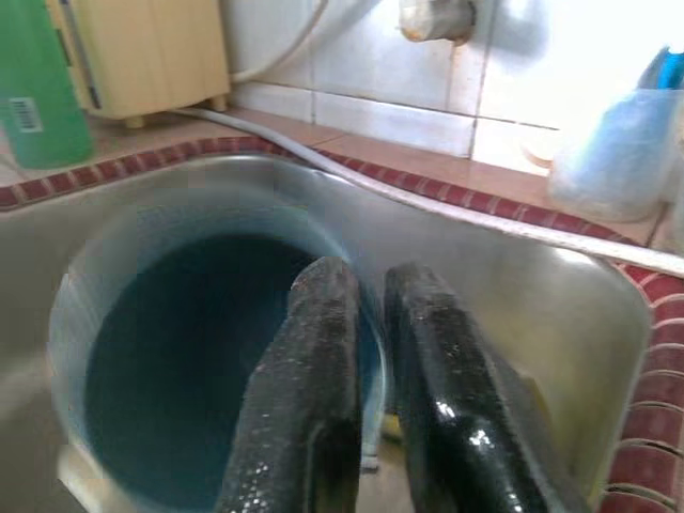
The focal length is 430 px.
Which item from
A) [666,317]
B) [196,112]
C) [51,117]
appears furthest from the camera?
[196,112]

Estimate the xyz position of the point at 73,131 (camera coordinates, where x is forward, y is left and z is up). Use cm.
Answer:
(36.3, 23.0, 10.1)

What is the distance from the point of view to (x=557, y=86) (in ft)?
1.029

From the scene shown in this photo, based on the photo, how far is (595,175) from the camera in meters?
0.260

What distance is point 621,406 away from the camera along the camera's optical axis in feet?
0.540

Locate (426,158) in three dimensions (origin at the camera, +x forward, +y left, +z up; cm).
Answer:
(38.0, -7.5, 8.1)

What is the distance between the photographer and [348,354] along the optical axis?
6.2 cm

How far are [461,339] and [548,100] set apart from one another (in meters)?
0.317

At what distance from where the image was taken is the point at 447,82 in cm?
36.7

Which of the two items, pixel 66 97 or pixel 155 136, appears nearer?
pixel 66 97

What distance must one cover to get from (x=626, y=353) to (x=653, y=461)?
79 millimetres

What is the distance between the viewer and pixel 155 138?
0.436 m

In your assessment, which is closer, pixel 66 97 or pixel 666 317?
pixel 666 317

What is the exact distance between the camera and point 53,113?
34.8 cm

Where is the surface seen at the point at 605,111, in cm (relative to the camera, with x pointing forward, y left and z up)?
(24.3, -15.1, 7.9)

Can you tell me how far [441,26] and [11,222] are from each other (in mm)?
350

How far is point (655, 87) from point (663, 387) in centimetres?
16.0

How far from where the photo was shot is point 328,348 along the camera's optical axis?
6.2 centimetres

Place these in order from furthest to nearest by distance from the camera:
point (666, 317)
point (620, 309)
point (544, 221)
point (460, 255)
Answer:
point (460, 255) > point (544, 221) > point (620, 309) > point (666, 317)

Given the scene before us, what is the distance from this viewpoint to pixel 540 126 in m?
0.331

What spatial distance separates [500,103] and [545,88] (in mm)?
36

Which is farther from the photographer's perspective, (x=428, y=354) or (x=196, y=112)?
(x=196, y=112)

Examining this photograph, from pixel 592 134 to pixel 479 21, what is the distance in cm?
14.0
